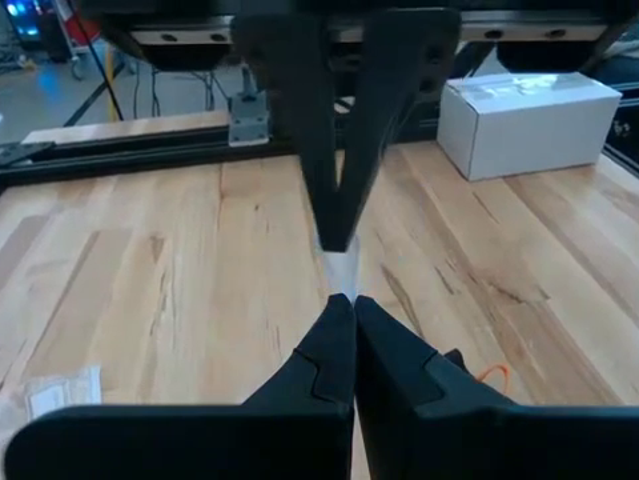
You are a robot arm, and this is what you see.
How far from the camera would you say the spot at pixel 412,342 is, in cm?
7.9 centimeters
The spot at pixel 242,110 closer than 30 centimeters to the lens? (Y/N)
N
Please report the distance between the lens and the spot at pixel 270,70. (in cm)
14.4 centimeters
